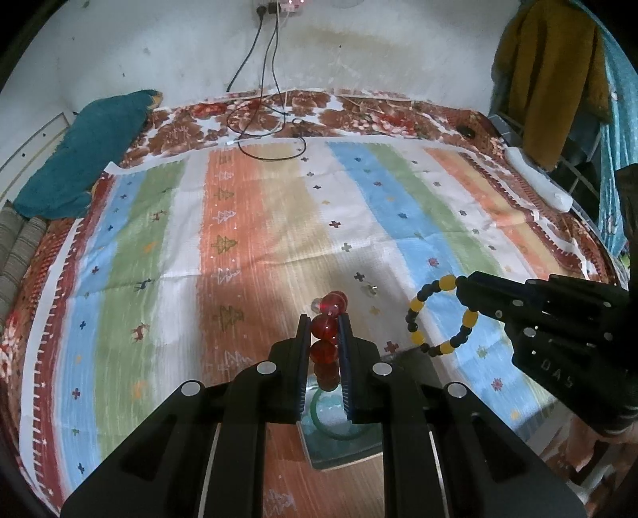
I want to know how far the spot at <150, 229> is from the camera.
around 37.0 centimetres

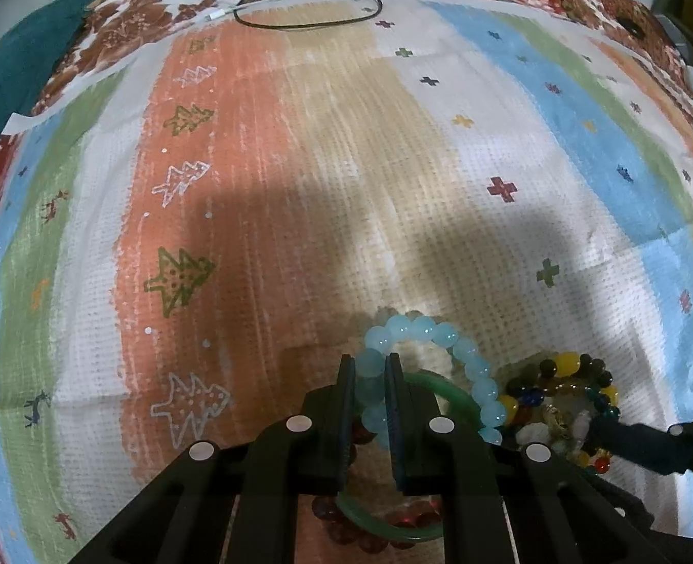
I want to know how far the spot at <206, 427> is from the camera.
around 11.9 centimetres

